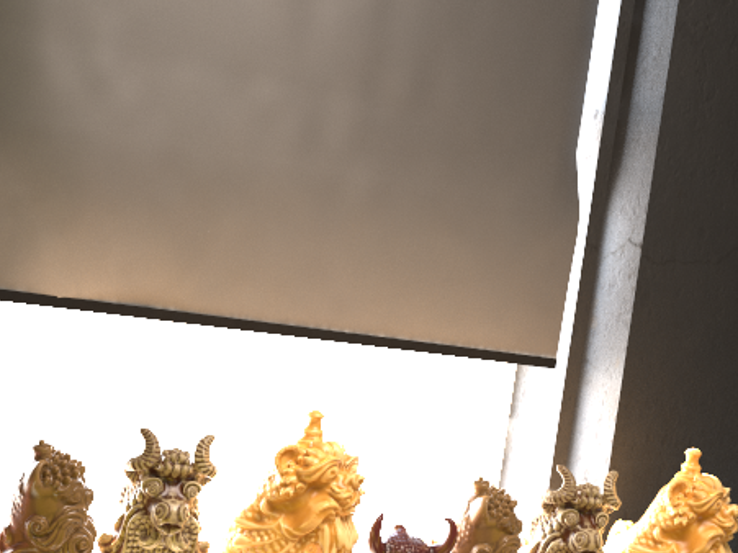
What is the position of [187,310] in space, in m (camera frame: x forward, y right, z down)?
(3.80, -0.48, 0.09)

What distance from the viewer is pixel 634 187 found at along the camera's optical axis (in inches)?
165

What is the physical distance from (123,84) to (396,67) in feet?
2.57

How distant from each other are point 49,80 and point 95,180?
0.27m

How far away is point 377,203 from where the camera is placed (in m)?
3.99

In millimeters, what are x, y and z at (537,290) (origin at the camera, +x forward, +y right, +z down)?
(4237, 491, 40)

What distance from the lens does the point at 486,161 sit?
4137mm

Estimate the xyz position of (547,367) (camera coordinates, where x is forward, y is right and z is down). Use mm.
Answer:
(4272, 524, 266)

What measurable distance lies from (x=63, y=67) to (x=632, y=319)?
173cm

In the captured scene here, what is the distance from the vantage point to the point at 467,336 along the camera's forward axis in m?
4.16

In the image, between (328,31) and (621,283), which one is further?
(621,283)

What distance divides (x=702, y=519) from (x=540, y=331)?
2.63ft

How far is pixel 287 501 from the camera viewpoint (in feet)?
10.6

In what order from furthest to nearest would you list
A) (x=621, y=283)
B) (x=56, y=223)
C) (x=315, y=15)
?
(x=621, y=283), (x=315, y=15), (x=56, y=223)

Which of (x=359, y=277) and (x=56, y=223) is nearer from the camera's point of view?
(x=56, y=223)

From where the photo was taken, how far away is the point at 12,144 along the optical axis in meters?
3.55

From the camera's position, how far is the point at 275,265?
12.8 feet

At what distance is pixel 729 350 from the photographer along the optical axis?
4.27 metres

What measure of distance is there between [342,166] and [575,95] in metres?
0.78

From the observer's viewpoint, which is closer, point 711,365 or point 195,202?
point 195,202

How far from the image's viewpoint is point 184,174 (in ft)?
12.3

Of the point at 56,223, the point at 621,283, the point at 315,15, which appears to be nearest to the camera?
the point at 56,223

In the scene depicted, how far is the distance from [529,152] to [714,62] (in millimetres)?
588
